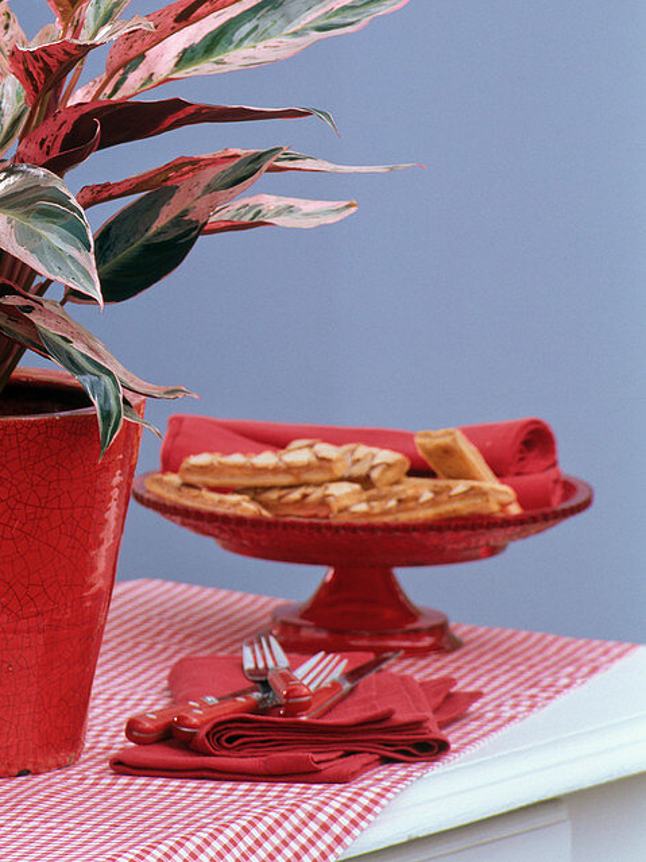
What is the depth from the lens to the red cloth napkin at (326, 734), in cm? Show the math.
Edge pixels: (130, 774), (474, 692)
Actual size across the view ~ 17.4 cm
Size in pixels = sqrt((474 - 130)**2 + (774 - 692)**2) = 354 px
Focal length ~ 4520 px
Distance from the camera = focal length * actual size / size in pixels = 4520 * 17.4 / 354 = 222.2 cm
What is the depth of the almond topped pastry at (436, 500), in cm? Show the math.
Edge pixels: (338, 510), (516, 510)
Actual size across the view ~ 9.7 cm
Size in pixels = 516 - 338 = 178 px
Distance from the camera = focal length * actual size / size in pixels = 4520 * 9.7 / 178 = 246.3 cm
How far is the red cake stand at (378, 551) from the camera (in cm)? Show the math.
Edge pixels: (136, 498), (591, 501)
Actual size across the view ~ 25.0 cm
Size in pixels = sqrt((591 - 136)**2 + (501 - 498)**2) = 455 px
Distance from the camera = focal length * actual size / size in pixels = 4520 * 25.0 / 455 = 248.4 cm
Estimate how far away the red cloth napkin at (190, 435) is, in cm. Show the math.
Edge pixels: (161, 460), (556, 465)
Actual size across the view ~ 22.9 cm
Size in pixels = sqrt((556 - 161)**2 + (465 - 460)**2) = 395 px
Distance from the camera = focal length * actual size / size in pixels = 4520 * 22.9 / 395 = 262.0 cm
